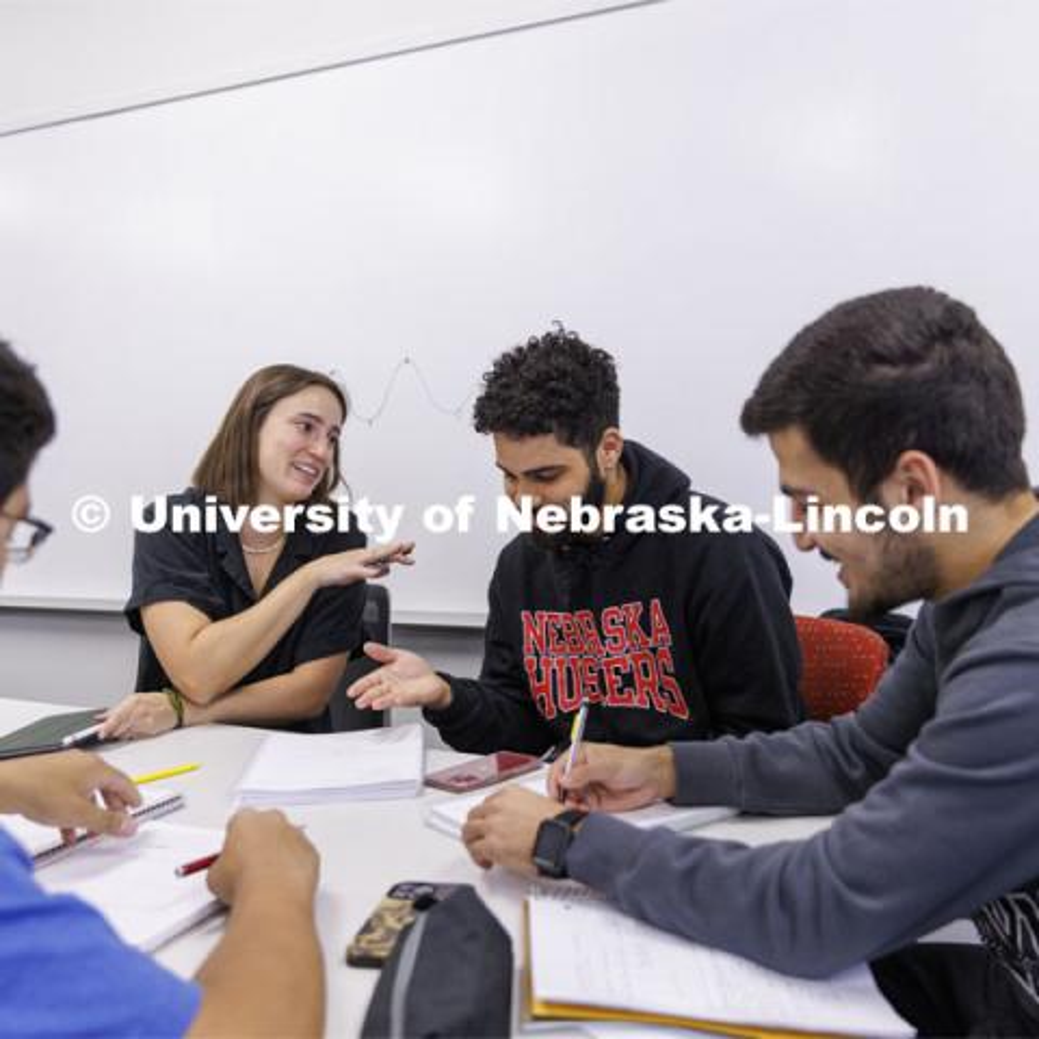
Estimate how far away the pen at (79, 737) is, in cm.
122.9
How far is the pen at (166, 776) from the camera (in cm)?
111.8
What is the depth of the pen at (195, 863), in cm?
79.5
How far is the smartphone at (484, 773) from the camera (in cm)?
109.3
